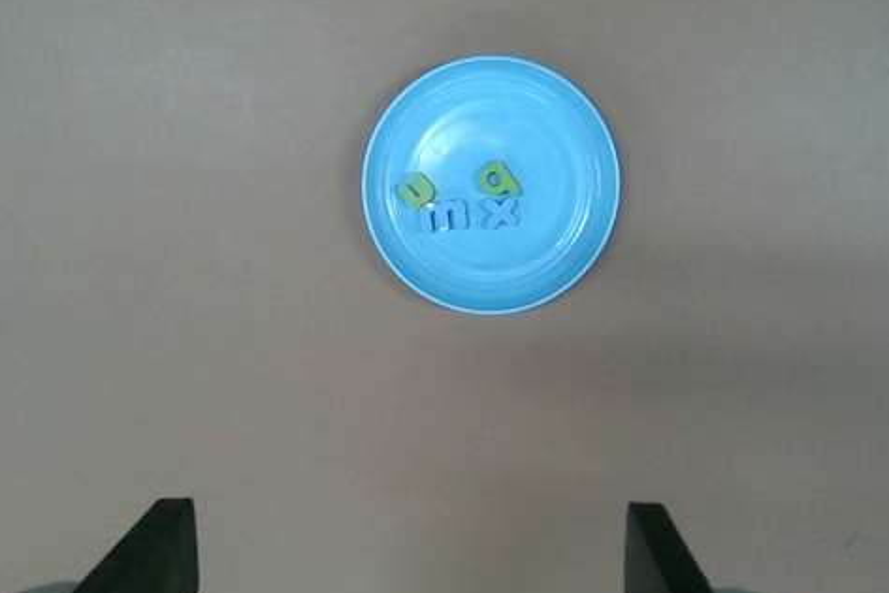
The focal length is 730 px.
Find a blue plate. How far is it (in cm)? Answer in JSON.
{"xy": [573, 211], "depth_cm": 58.2}
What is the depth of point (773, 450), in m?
0.628
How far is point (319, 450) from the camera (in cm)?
62.6
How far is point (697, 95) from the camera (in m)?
0.581
